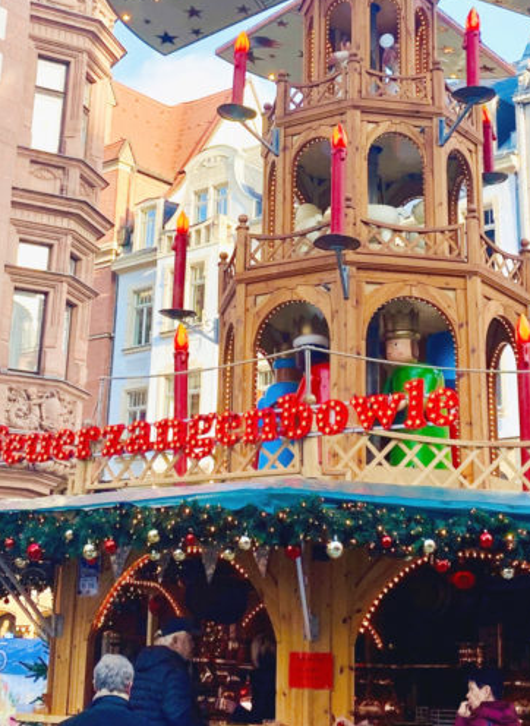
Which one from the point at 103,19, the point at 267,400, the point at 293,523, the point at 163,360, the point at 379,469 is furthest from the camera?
the point at 163,360

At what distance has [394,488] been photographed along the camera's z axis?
440 inches

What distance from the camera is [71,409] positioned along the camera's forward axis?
85.0 ft

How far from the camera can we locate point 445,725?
13.0 m

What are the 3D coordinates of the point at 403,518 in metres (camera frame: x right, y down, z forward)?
(1.14, 1.27, 10.64)

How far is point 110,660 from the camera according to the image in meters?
8.64

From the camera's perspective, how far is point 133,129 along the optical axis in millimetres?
51283

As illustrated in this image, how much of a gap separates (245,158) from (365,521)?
3522 centimetres

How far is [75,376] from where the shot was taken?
2669 centimetres

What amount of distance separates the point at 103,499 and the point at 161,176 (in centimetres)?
3977

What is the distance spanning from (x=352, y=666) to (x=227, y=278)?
5.74m

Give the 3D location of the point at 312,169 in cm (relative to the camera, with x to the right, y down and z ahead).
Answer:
(62, -254, 1642)

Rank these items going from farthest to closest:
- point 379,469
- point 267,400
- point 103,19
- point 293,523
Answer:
point 103,19 > point 267,400 > point 379,469 > point 293,523

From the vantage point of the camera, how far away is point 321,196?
17.0m

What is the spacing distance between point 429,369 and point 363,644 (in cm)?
360

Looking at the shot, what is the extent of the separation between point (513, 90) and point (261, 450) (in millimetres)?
34969

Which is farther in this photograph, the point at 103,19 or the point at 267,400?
the point at 103,19

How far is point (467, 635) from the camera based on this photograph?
50.0 ft

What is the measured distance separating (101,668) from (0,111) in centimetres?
1830

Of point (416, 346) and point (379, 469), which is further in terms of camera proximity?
point (416, 346)

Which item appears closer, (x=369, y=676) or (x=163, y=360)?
(x=369, y=676)

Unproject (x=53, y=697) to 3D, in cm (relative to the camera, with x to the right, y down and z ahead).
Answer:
(-215, 336, 1336)

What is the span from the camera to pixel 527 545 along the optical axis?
10971 millimetres
